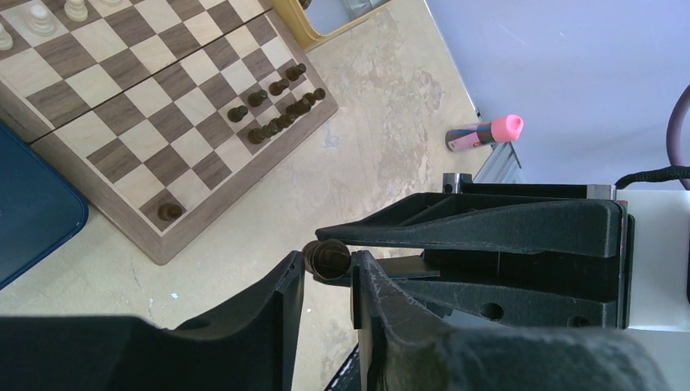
So how far away from us is the surface at [434, 217] in this picture in mm? A rough figure will do.
Answer:
184mm
The surface at [233, 221] — depth in mm? A rough figure will do.
Answer:
399mm
camera to the surface at [168, 46] distance pls
Report lengths in mm. A rough figure will do.
Answer:
342mm
Which is farther away in this picture, the surface at [253, 263] or the surface at [612, 192]?
Answer:
the surface at [253, 263]
Which is nearer in depth, the surface at [226, 309] or the surface at [122, 263]?
Answer:
the surface at [226, 309]
Please estimate how far the surface at [122, 263] lies from the surface at [434, 217]. Report lengths in mm. A rough figure will do.
Answer:
303mm
